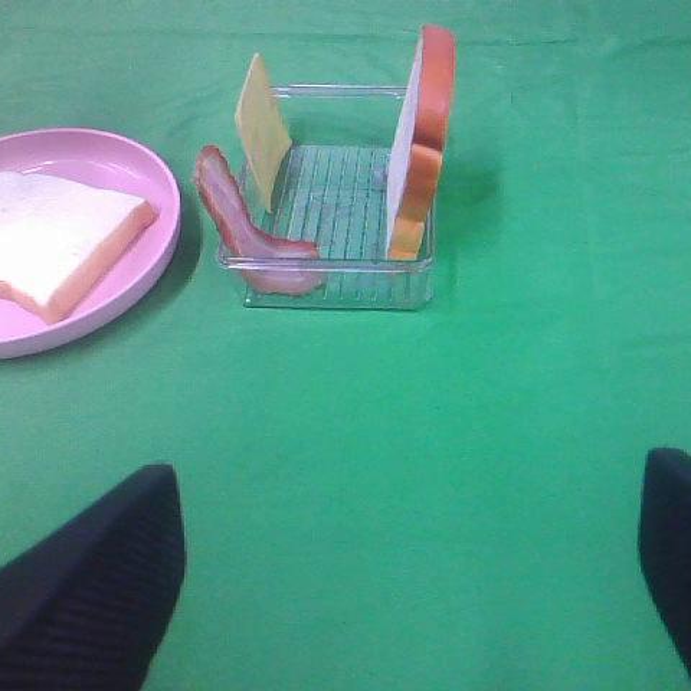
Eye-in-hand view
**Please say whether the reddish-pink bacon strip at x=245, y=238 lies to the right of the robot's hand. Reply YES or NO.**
NO

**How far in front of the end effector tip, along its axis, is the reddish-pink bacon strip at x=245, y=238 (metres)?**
Estimated 0.337 metres.

